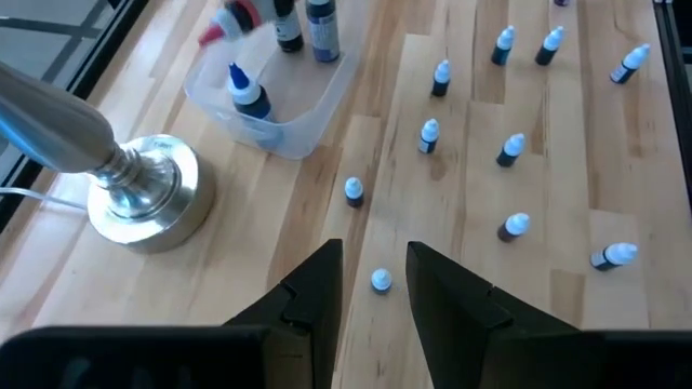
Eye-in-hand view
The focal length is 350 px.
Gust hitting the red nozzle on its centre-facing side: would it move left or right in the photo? left
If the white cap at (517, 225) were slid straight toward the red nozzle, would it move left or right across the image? left
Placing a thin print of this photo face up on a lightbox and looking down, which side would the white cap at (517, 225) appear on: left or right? right
